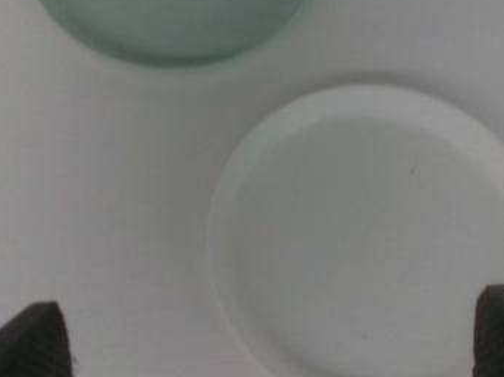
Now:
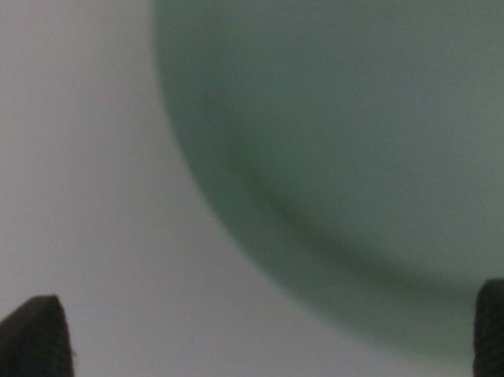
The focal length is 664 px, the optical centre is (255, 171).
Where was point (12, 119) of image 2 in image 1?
out of view
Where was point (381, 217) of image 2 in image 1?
[144, 51]
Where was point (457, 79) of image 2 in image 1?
out of view
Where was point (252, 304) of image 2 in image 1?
[83, 98]
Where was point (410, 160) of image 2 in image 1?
[156, 24]
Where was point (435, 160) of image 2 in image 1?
[168, 23]
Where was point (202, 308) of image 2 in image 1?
[57, 103]
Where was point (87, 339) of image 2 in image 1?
out of view
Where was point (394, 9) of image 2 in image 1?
out of view
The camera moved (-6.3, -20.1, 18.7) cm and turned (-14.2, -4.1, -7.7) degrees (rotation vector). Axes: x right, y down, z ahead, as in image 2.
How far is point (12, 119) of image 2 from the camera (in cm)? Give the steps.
Match in image 1: out of view, so can't triangulate
Depth ≈ 21.5 cm
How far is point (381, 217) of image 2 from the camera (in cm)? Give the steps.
Match in image 1: (144, 51)
Lens distortion: small
Without the rotation = (144, 51) rotated by (14.2, 4.1, 7.7) degrees = (215, -141)
Disparity in y = -141 - 217 = -358 px
Pixels from centre = -141 - 171 = -312 px
Depth = (focal length · move down - pixels from centre · move ahead) / disparity = (664 · (-20.1) - (-312) · 18.7) / (-358) = (-13346.4 - (-5834.4)) / (-358) = -7512 / (-358) = 21.0 cm
